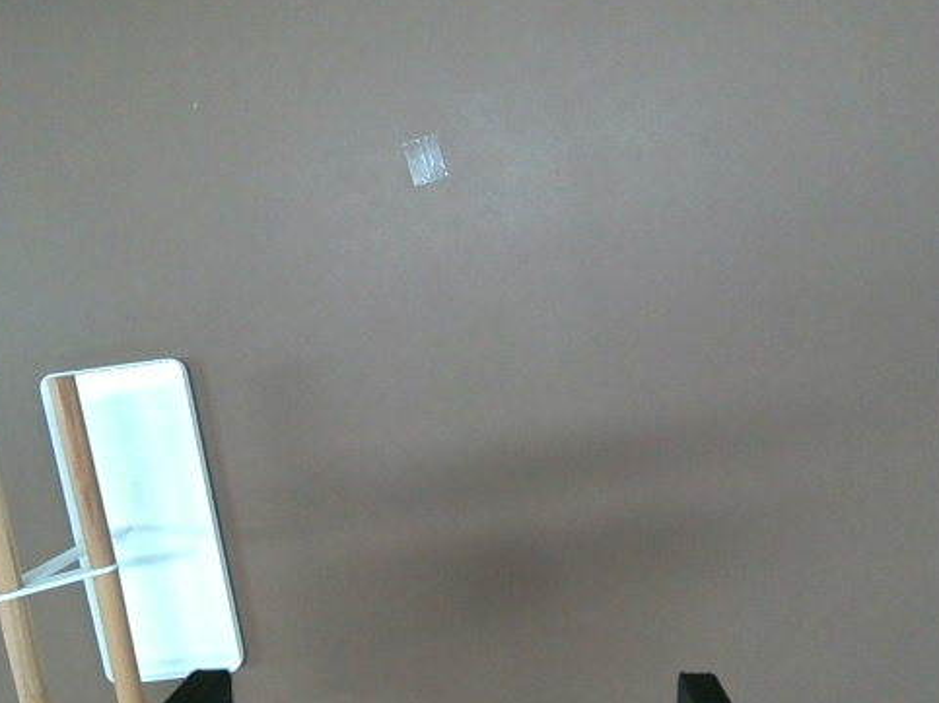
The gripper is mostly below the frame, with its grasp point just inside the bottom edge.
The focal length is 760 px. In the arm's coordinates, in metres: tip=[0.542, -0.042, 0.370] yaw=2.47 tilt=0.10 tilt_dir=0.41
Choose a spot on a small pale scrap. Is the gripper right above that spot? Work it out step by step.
Small pale scrap: at (424, 156)
Spot straight below the gripper: (515, 398)
Error right in the image ≈ -0.060 m
Error up in the image ≈ 0.168 m
Image right, in the arm's axes = (cos(yaw), sin(yaw)) = (cos(2.47), sin(2.47)) = (-0.783, 0.622)
Image up, in the arm's axes = (-sin(yaw), cos(yaw)) = (-0.622, -0.783)
Move = error right × image right + error up × image up = -0.060 × (-0.783, 0.622) + 0.168 × (-0.622, -0.783) = (-0.058, -0.169) m
Target = tip + move = (0.542, -0.042) + (-0.058, -0.169) = (0.484, -0.211) m
Distance to move = √((-0.058)² + (-0.169)²) = 0.179 m
Lined up (within 0.02 m)? 0.179 ≥ 0.02, so no
